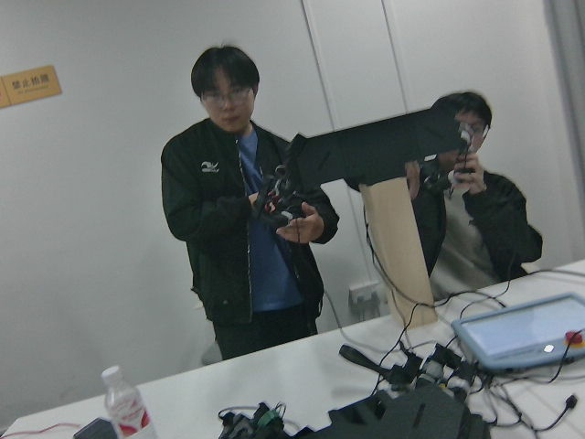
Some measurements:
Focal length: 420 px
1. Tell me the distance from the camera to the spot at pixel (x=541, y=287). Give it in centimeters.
114.1 cm.
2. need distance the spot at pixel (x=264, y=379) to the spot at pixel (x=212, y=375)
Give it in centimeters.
16.8 cm.
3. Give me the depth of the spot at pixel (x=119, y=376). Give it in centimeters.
75.2 cm.
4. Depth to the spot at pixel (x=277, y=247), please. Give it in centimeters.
143.1 cm.
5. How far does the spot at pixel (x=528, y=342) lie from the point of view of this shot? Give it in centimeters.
87.2 cm.
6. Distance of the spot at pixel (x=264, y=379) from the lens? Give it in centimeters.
104.1 cm.
